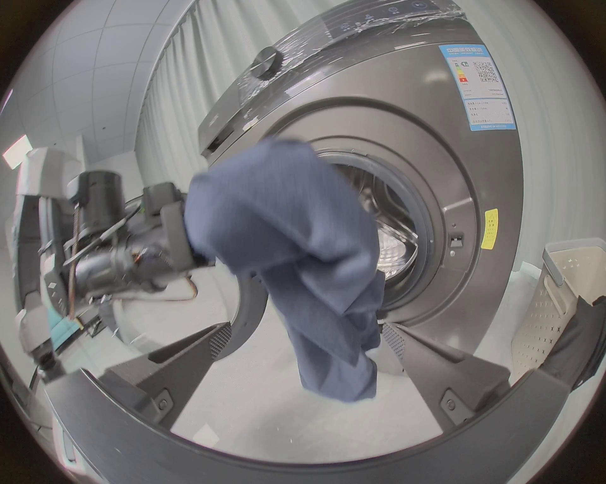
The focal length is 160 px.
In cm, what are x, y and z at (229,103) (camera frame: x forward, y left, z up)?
(24.6, 14.5, 27.2)

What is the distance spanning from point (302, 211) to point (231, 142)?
1.062ft

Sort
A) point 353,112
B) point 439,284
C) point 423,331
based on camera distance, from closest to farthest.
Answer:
point 353,112 < point 439,284 < point 423,331

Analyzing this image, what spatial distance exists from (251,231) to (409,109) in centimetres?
21.4

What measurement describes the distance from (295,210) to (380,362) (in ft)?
1.68

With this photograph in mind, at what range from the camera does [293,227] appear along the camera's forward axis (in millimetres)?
82

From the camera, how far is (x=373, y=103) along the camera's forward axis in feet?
0.50

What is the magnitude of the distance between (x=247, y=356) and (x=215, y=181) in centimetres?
79.3

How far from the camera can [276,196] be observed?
75 millimetres

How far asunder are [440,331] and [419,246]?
19.4cm

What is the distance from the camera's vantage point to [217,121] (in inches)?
11.07

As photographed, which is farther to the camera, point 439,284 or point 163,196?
point 439,284

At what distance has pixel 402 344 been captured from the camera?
7.2 cm

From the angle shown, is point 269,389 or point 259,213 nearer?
point 259,213

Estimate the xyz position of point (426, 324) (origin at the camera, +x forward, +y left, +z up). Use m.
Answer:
(0.245, -0.233, -0.159)

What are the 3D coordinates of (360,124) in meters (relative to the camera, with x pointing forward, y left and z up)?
(0.178, -0.074, 0.152)

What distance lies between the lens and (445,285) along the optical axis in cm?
20.2

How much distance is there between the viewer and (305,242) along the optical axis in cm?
8.8

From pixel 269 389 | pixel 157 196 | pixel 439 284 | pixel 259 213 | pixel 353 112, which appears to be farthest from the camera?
pixel 269 389

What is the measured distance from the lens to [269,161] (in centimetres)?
7.6

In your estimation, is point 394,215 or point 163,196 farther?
point 394,215

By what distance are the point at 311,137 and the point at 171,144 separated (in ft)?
6.72

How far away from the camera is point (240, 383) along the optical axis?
19.24 inches
